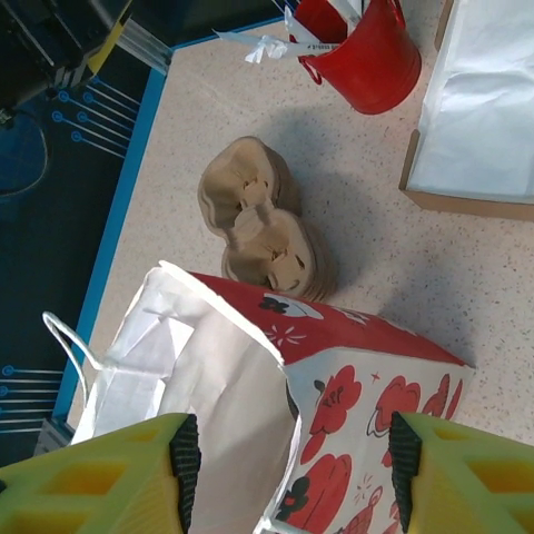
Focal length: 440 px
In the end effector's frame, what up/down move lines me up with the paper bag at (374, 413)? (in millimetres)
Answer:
Shift 114 millimetres down.
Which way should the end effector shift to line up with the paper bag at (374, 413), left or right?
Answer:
Right.
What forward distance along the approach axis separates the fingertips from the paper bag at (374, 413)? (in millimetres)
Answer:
Still 123 millimetres.
